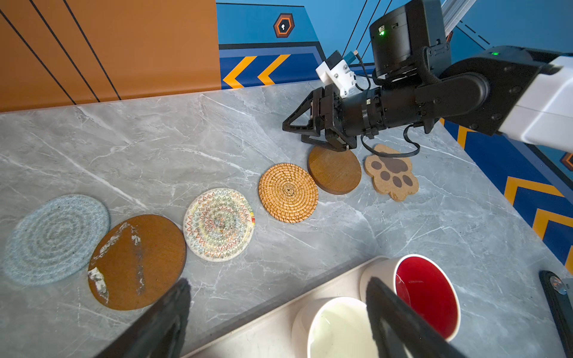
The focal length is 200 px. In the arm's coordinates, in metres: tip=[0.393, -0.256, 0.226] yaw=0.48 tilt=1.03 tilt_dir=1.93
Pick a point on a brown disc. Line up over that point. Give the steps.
Brown disc: at (335, 170)
Where the gripper would land: (245, 302)
Gap right in the picture ≈ 0.154 m
Gap up in the picture ≈ 0.205 m
Picture right, in the arm's axes = (cos(yaw), sin(yaw)) = (cos(0.48), sin(0.48)) = (0.887, 0.462)
Picture up, in the arm's axes = (-sin(yaw), cos(yaw)) = (-0.462, 0.887)
Move = gap right × picture right + gap up × picture up = 0.154 × (0.887, 0.462) + 0.205 × (-0.462, 0.887) = (0.042, 0.253) m
New position = tip + move = (0.393, -0.256) + (0.042, 0.253) = (0.435, -0.003) m
Length of the move = √(0.042² + 0.253²) = 0.256 m
Lined up before moving (within 0.02 m)? 0.256 ≥ 0.02, so no
